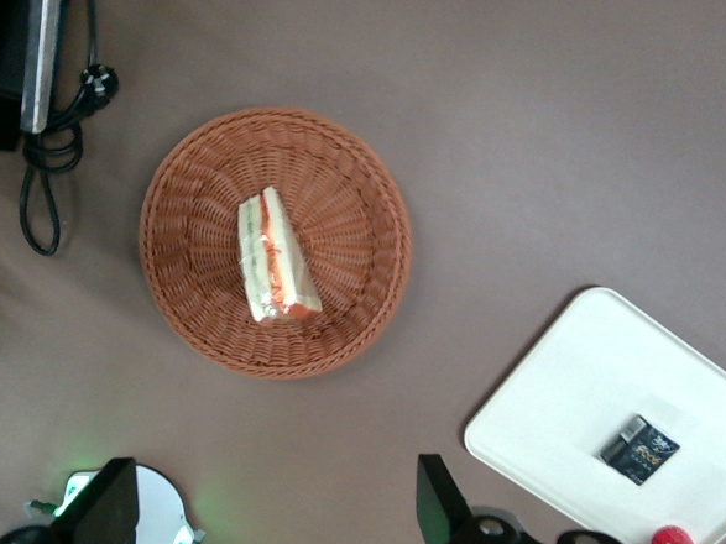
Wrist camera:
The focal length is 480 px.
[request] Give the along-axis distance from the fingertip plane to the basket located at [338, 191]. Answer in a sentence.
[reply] The fingertips would come level with the basket after a forward move of 15.7 inches.
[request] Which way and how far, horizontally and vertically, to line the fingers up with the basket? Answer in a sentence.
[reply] Aligning the claw with the basket in the gripper frame takes 0.5 inches to the right and 4.5 inches up.
